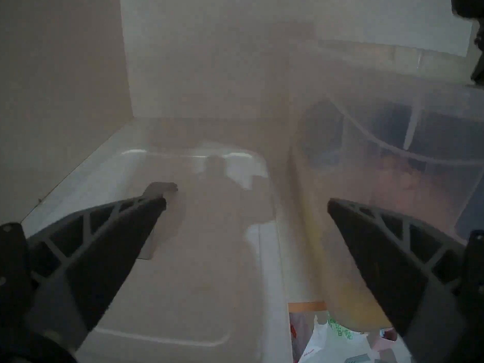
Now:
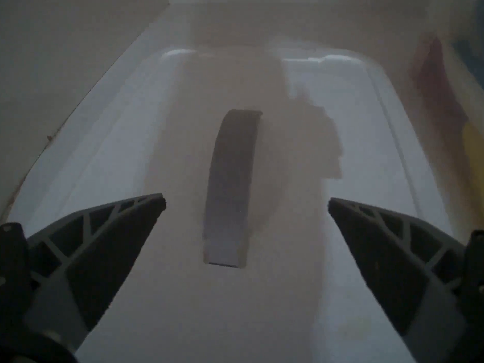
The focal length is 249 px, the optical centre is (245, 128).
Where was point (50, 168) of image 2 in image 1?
[41, 216]
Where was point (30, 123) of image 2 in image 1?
[31, 186]
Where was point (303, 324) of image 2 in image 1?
[178, 286]
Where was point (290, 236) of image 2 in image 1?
[180, 246]
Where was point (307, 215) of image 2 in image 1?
[192, 237]
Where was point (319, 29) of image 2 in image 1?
[234, 137]
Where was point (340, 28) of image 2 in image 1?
[249, 135]
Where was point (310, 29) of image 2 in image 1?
[228, 137]
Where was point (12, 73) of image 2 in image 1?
[28, 153]
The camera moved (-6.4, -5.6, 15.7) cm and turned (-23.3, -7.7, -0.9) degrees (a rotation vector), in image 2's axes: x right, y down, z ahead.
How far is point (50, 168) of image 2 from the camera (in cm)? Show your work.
Same point in image 1: (41, 216)
Lens distortion: too large to triangulate
Estimated depth: about 21.0 cm
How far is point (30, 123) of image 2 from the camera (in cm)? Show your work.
Same point in image 1: (31, 186)
Lens distortion: too large to triangulate
Estimated depth: about 21.0 cm
